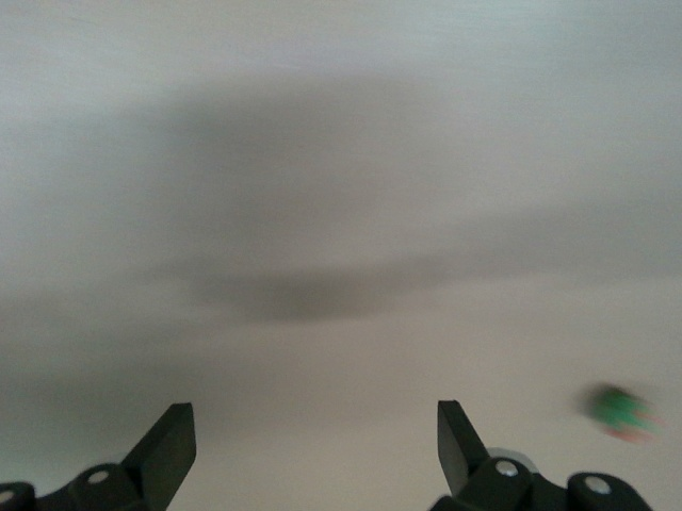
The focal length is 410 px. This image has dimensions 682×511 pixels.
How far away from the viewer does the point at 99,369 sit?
0.308 m

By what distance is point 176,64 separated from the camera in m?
0.211

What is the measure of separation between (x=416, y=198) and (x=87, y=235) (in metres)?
0.206

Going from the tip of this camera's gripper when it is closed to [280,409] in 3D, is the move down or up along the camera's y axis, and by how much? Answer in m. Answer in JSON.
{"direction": "down", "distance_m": 0.057}

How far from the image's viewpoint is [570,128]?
21.1 centimetres

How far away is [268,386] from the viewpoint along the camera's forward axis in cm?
30.7

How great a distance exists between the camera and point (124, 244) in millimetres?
261

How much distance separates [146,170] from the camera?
9.36 inches

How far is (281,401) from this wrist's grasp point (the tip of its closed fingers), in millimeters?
161

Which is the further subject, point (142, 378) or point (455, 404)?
point (142, 378)

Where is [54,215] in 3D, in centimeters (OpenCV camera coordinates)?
(-18.0, -2.6, 25.4)

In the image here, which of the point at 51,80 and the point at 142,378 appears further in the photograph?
the point at 142,378

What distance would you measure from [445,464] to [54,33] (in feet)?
0.876

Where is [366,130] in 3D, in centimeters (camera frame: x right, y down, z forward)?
(1.2, -6.7, 21.9)

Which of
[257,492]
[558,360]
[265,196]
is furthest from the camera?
[257,492]

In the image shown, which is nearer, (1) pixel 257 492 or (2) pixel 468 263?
(2) pixel 468 263

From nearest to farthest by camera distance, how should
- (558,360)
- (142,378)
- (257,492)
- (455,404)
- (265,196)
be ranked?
(455,404) < (265,196) < (558,360) < (142,378) < (257,492)

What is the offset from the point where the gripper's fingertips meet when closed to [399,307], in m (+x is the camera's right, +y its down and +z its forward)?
(0.047, -0.027, 0.103)

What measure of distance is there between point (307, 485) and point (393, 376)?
0.476ft

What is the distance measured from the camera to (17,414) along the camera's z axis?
0.333 metres

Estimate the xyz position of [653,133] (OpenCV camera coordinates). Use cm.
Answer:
(15.9, -6.3, 20.9)

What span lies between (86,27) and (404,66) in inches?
6.35

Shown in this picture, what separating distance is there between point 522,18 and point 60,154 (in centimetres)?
25.7

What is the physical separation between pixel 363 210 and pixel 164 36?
136mm

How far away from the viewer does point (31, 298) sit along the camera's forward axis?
0.282 m

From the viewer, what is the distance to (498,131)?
8.43 inches

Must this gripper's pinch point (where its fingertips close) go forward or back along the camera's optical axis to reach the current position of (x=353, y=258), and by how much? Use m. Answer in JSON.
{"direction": "forward", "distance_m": 0.090}
